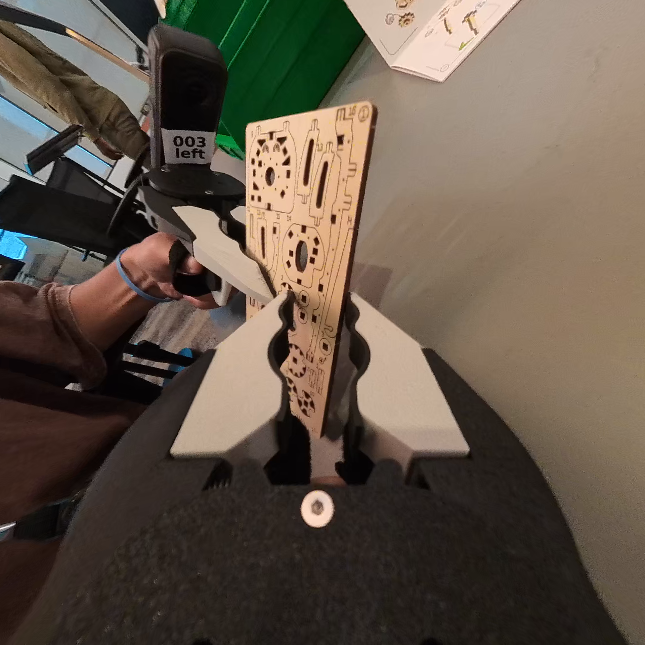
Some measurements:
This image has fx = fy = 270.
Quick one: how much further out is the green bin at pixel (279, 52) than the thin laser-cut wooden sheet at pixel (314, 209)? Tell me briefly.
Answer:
Roughly 0.171 metres farther from the camera.
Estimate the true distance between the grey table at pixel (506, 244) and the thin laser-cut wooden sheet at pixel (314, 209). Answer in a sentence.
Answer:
The distance is about 0.102 metres.
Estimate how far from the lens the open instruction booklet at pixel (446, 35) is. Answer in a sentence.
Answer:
The camera is 0.229 metres from the open instruction booklet at pixel (446, 35).
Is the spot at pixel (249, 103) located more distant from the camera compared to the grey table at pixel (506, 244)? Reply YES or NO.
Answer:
YES.
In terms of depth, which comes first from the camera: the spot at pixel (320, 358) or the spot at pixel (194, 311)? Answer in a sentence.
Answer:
The spot at pixel (320, 358) is nearer the lens.
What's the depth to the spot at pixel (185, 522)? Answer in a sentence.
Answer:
The spot at pixel (185, 522) sits about 0.048 metres away.
